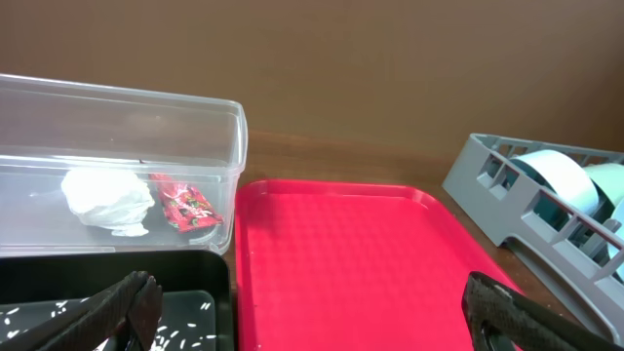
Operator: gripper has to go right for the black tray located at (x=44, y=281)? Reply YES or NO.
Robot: NO.
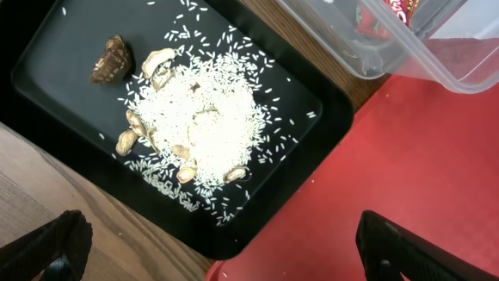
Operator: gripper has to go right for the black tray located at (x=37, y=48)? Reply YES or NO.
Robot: NO.
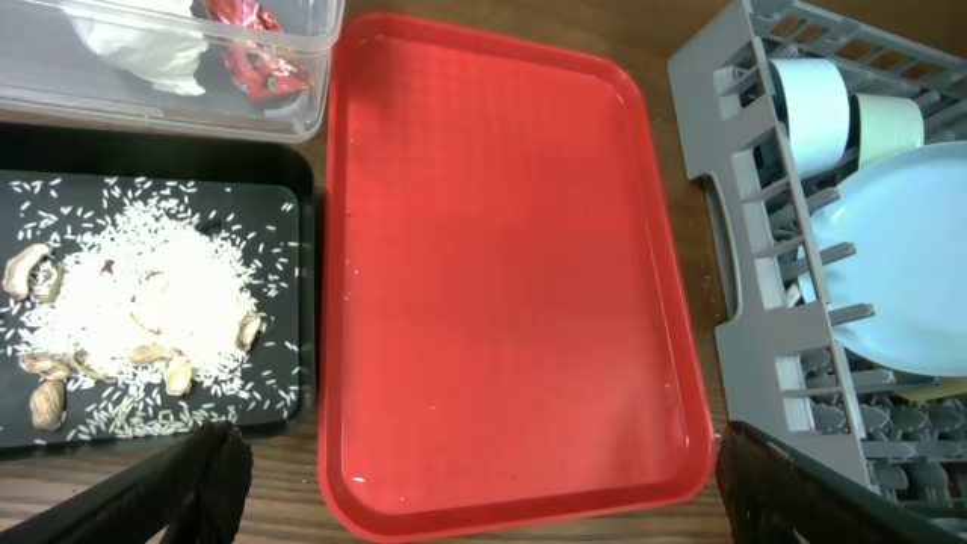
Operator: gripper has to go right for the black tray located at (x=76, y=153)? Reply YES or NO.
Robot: NO.
